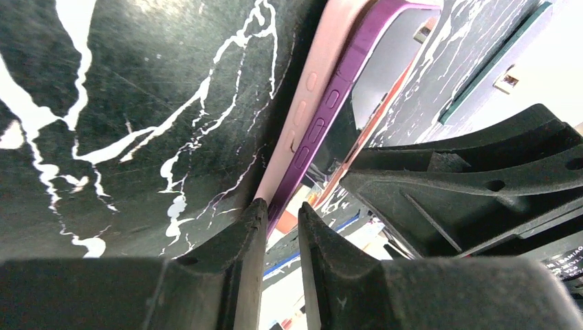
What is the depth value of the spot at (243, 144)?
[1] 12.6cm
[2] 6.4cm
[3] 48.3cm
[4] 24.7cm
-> [1] 12.6cm
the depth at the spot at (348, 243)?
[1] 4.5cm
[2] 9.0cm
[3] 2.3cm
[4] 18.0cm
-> [2] 9.0cm
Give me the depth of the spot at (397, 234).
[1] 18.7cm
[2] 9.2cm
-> [1] 18.7cm
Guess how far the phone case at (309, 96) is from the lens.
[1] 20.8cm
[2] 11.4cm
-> [2] 11.4cm
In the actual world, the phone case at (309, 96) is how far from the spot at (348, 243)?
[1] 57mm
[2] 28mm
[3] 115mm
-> [1] 57mm
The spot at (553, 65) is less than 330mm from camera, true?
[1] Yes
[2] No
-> [2] No
